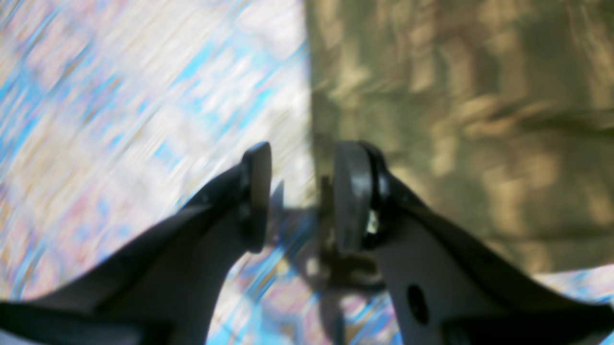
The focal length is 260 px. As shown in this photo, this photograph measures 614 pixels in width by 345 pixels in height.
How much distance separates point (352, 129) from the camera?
0.21 metres

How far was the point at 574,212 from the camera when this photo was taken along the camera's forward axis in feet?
0.57

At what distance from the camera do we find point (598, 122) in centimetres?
17.7

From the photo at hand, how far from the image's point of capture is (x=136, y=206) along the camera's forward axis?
0.728 ft

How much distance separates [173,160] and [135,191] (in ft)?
0.14

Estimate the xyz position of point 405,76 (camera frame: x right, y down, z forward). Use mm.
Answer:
(74, -78, 205)

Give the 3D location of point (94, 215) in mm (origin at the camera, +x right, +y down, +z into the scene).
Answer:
(-190, 36, 226)

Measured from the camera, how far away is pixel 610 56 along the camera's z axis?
0.588ft

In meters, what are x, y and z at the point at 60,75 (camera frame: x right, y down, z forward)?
(-0.235, -0.094, 0.240)

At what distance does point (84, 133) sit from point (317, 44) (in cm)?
22.4

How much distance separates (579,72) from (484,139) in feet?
0.26

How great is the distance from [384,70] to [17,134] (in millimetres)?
340

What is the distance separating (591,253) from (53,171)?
430mm

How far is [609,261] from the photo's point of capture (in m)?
0.17

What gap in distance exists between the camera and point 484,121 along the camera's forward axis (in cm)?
19.2

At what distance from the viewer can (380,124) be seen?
204 mm

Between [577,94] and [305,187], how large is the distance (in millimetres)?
207

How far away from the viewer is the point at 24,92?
0.24 meters
